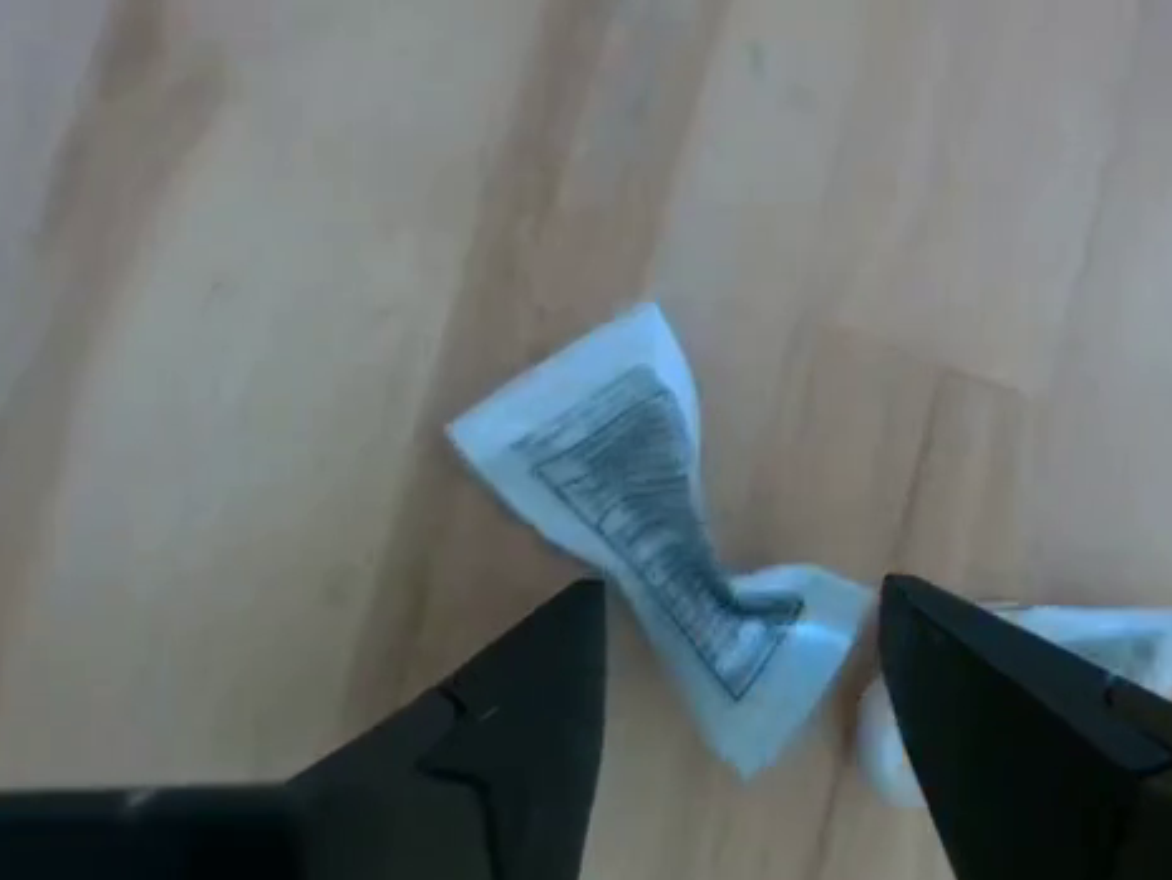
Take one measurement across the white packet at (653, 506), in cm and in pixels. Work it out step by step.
Physical span ≈ 6.1 cm
Edges: (545, 362), (809, 712)
Apparent span = √((809 - 545)² + (712 - 362)²) = 438 px
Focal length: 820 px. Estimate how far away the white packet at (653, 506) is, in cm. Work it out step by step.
Depth = focal length × physical span / apparent span = 820 × 6.1 / 438 = 11.4 cm
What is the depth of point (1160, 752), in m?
0.061
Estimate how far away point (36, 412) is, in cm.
9.6
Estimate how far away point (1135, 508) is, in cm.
14.1
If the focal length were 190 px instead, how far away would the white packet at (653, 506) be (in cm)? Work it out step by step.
Depth = focal length × physical span / apparent span = 190 × 6.1 / 438 = 2.6 cm
